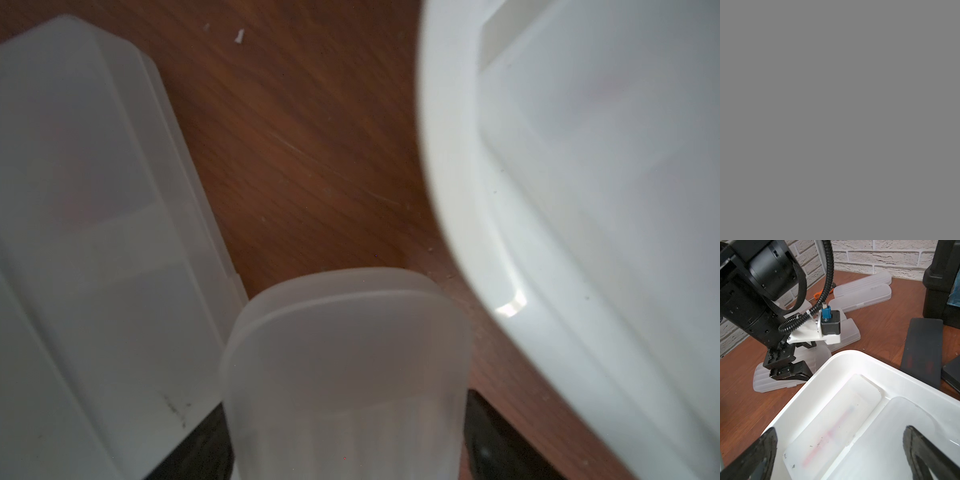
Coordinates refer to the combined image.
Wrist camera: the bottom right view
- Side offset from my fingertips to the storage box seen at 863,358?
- Right 39 millimetres
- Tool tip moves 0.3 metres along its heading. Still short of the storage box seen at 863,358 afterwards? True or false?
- False
